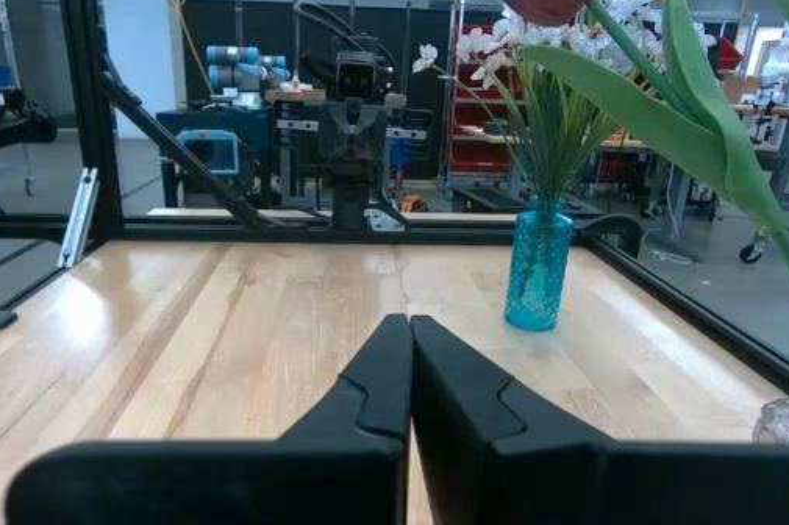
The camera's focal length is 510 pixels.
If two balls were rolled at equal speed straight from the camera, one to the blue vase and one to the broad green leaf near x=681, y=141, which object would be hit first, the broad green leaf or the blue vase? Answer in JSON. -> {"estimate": "the broad green leaf"}
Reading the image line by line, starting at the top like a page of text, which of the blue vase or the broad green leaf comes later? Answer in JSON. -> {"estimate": "the blue vase"}
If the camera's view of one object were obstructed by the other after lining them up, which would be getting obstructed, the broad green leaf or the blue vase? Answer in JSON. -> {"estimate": "the blue vase"}
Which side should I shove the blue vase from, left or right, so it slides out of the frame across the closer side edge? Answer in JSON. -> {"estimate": "left"}
